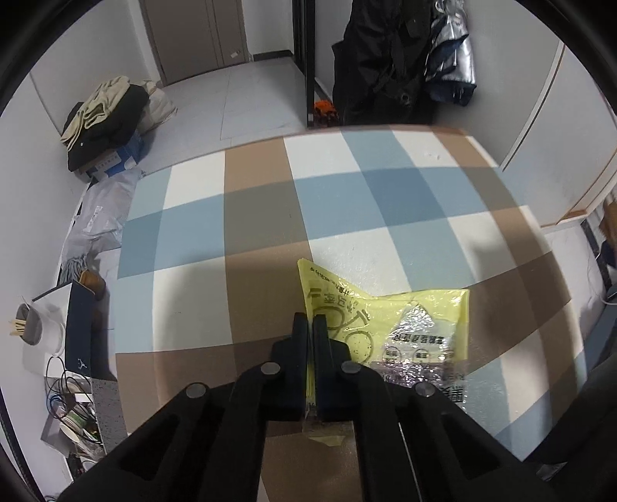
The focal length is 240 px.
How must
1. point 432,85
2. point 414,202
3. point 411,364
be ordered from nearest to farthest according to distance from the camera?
1. point 411,364
2. point 414,202
3. point 432,85

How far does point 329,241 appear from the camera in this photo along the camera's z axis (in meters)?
0.17

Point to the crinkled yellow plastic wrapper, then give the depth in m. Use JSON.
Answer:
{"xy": [390, 328], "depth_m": 0.132}

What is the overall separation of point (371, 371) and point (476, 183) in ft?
0.80

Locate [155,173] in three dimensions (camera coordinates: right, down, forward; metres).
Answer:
(-0.170, -0.101, 0.213)

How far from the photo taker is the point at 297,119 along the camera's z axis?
38.04 inches

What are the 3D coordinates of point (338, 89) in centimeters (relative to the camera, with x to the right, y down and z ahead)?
(7.0, -39.7, 43.4)

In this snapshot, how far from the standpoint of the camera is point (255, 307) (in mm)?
151

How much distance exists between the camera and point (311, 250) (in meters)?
0.17

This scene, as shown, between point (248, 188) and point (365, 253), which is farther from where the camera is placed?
point (248, 188)

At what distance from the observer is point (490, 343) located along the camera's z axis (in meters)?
0.13

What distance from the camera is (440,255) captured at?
6.57 inches

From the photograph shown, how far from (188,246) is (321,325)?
0.13 metres

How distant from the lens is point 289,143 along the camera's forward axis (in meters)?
0.22

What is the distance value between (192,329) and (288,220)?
106 mm

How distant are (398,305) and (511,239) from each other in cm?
16.2

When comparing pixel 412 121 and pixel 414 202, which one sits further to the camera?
pixel 412 121

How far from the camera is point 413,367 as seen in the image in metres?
0.13
